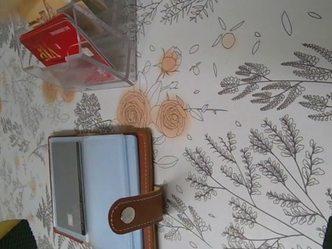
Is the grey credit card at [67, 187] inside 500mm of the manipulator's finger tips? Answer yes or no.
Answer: Yes.
